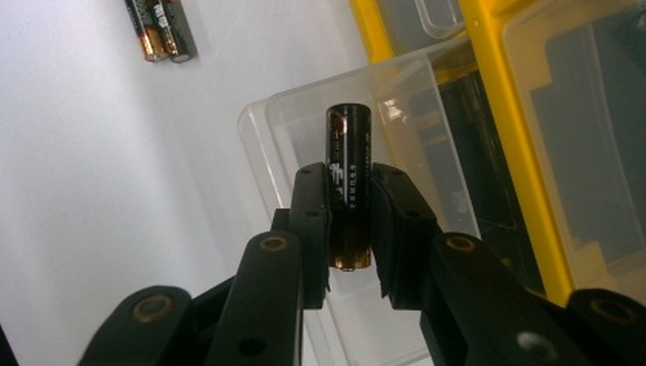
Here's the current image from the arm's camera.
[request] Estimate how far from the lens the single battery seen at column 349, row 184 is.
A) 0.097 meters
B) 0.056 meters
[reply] A
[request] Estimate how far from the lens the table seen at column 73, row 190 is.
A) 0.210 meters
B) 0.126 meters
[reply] A
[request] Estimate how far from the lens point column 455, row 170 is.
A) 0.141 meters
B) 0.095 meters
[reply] A
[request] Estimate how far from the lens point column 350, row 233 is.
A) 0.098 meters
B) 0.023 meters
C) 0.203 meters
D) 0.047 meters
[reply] A
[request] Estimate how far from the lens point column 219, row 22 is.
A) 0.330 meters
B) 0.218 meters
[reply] B
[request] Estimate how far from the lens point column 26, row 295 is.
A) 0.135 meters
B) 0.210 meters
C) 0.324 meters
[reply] B
